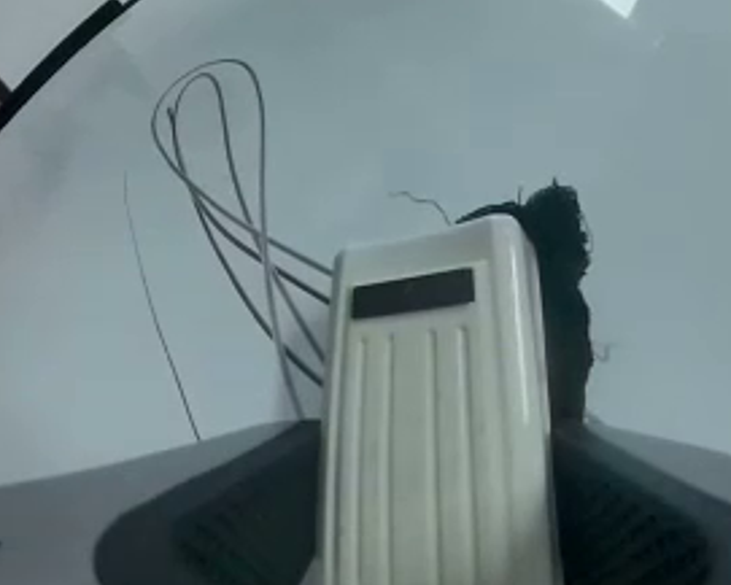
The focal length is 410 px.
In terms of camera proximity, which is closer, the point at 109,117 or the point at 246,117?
the point at 246,117

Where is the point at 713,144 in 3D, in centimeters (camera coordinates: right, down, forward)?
(12.3, -5.0, 10.7)

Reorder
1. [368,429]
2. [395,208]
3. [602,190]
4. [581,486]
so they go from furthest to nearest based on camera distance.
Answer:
1. [395,208]
2. [602,190]
3. [368,429]
4. [581,486]

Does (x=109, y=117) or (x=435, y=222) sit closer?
(x=435, y=222)

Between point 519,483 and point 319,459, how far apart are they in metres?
0.046

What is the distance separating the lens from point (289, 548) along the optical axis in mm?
84

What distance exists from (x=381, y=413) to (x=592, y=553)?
0.175 ft

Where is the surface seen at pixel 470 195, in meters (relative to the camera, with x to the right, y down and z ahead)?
(0.037, -0.035, 0.139)

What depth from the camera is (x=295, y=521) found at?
8.7 cm

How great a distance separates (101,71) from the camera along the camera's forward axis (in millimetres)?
332

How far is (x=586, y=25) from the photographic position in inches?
5.69

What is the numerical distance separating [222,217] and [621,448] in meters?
0.175

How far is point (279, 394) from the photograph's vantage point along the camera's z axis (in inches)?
5.58

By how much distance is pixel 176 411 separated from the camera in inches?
6.17

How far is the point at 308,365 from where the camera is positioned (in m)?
0.141

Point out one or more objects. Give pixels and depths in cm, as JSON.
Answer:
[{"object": "eraser", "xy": [422, 381], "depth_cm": 9.4}]

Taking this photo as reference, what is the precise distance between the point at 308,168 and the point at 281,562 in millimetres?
145

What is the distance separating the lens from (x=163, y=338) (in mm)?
173
